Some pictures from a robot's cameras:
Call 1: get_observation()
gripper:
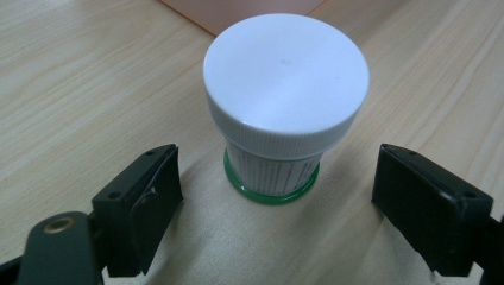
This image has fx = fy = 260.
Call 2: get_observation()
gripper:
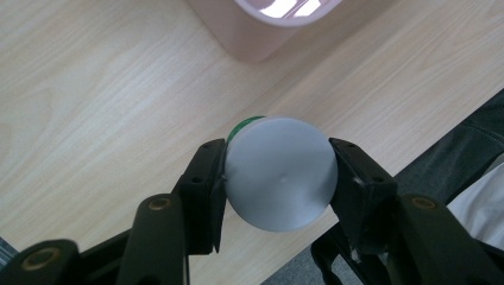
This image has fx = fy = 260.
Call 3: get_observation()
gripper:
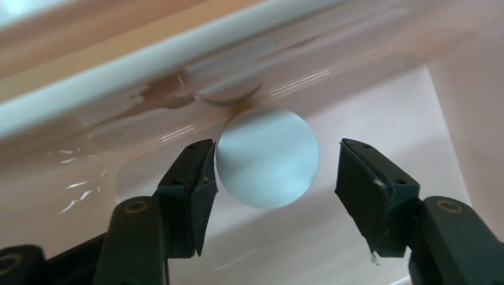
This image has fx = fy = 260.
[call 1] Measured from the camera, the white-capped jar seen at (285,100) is 0.057 m away.
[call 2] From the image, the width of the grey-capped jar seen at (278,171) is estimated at 0.040 m.
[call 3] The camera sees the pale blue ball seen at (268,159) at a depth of 0.091 m.
